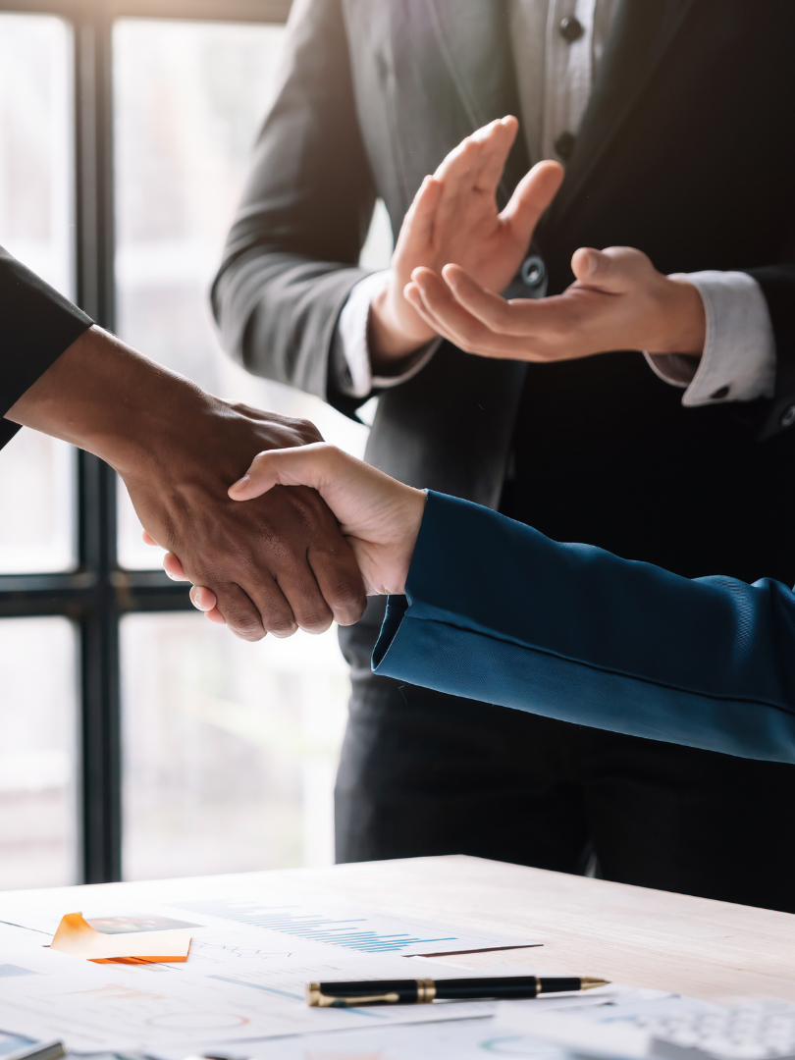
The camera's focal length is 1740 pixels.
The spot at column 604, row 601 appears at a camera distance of 98.8 centimetres.
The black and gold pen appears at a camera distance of 78.4 centimetres.
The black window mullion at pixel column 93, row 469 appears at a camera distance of 202.3 centimetres.
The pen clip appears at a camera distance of 77.5 centimetres.
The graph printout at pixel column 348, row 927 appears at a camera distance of 93.3 centimetres.
